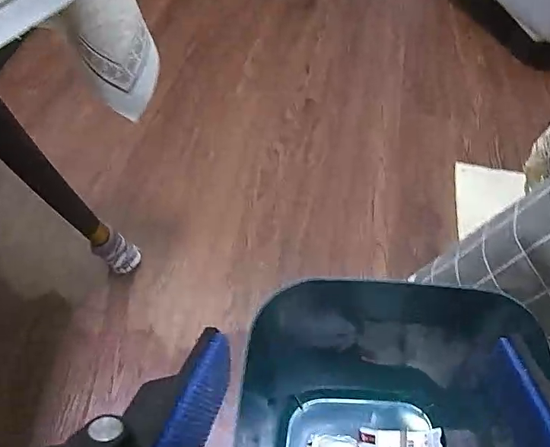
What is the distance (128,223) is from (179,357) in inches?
9.64

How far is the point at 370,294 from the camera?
0.351 meters

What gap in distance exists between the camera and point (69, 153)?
83.7 cm

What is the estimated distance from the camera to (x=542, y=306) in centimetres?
29.1

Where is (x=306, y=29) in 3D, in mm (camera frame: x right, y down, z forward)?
(63, -456, 1032)

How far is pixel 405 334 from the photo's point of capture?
41.1cm

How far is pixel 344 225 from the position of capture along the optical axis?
2.351ft

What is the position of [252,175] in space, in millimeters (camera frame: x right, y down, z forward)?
(-38, -80, 781)

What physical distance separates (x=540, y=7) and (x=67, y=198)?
0.968m

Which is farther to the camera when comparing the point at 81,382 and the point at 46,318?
the point at 46,318

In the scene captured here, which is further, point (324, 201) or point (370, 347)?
point (324, 201)

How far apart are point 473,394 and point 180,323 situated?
39.5 cm

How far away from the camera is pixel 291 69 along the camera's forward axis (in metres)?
0.943

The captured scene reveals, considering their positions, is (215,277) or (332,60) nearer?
(215,277)

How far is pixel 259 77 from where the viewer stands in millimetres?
930

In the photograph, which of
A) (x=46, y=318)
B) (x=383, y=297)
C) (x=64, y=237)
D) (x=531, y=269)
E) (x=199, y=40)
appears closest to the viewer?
(x=531, y=269)

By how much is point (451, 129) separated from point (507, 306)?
58.4 centimetres

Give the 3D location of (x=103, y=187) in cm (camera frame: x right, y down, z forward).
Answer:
(-30.3, -6.1, 78.2)

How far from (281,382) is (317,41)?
2.585ft

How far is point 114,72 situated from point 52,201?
207 mm

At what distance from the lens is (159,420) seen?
0.279ft

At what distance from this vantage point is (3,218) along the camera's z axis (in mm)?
757

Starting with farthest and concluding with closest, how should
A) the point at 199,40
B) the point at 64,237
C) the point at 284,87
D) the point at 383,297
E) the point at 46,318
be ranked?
1. the point at 199,40
2. the point at 284,87
3. the point at 64,237
4. the point at 46,318
5. the point at 383,297
